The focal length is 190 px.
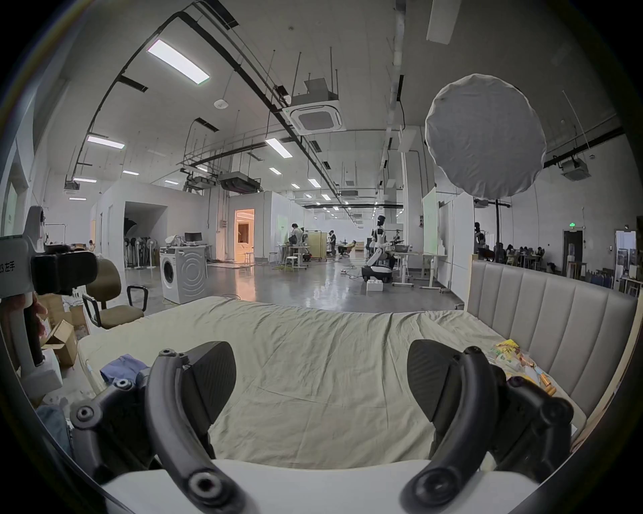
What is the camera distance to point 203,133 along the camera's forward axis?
5341 mm

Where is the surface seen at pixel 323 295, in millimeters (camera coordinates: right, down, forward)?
(23, 699, 3424)

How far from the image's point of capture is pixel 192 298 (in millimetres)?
2411

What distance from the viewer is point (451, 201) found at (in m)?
2.984

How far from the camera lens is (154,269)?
4.943 m

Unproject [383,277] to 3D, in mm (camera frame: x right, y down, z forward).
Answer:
(1386, 468, 4102)

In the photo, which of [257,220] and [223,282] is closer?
[223,282]

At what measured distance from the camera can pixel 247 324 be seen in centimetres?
92.8

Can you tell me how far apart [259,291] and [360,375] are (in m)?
3.239

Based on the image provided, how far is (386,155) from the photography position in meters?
6.441

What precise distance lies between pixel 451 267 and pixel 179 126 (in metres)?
9.137

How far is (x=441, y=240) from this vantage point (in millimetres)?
3399

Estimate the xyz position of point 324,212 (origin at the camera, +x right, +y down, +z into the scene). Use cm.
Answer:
(11.2, -193.5, 806.9)

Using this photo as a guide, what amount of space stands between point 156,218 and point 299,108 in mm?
7101

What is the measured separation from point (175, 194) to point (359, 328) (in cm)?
832.3

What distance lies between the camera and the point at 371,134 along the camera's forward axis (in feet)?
19.704

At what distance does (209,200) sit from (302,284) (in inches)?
246.37

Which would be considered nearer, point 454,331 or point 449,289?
point 454,331

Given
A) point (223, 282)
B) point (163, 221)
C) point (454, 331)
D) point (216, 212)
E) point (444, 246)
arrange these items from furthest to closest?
1. point (216, 212)
2. point (163, 221)
3. point (223, 282)
4. point (444, 246)
5. point (454, 331)

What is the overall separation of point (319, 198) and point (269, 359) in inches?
312.82

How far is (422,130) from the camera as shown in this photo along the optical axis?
17.198ft

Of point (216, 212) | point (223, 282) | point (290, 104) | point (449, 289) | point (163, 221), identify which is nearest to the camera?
point (290, 104)

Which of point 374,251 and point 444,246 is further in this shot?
point 374,251
